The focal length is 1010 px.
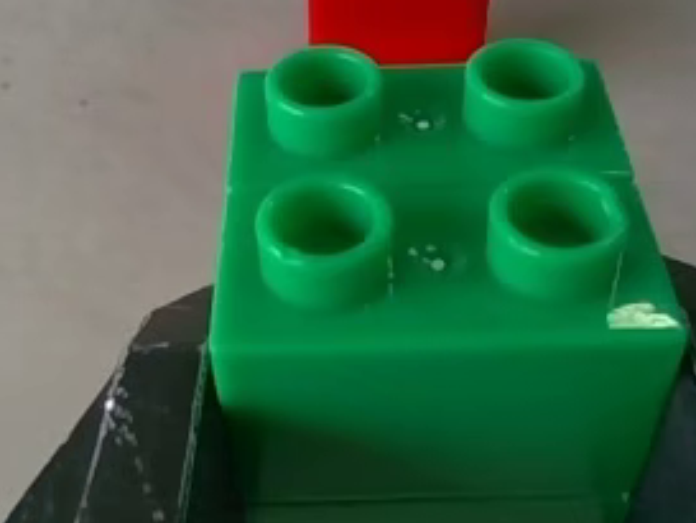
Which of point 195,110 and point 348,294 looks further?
point 195,110

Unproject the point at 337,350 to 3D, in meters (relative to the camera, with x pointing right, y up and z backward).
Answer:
(-0.001, -0.006, -0.070)

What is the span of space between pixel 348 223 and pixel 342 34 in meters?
0.11

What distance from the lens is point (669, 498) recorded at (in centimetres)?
7.4

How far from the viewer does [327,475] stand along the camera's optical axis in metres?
0.08

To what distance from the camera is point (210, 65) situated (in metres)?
0.20

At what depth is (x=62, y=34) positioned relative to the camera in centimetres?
20.7

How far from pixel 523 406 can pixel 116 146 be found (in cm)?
12.3

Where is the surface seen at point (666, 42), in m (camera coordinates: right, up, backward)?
(0.063, 0.044, -0.202)

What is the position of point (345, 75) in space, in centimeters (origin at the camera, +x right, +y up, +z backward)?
(0.0, 1.6, -8.5)

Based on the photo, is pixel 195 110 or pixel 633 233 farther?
pixel 195 110

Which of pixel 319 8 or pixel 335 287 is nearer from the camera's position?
pixel 335 287

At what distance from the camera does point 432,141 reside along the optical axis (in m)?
0.08

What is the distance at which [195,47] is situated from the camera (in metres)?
0.20

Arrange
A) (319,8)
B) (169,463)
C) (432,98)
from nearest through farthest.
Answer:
(169,463) < (432,98) < (319,8)

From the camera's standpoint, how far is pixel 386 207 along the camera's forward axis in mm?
72

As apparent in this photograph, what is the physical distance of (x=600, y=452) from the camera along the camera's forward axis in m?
0.08

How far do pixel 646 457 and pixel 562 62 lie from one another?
0.03 metres

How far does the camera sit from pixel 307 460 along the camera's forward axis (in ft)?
0.26

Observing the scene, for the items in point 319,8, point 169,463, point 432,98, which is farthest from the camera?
point 319,8

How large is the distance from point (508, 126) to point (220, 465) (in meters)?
0.04
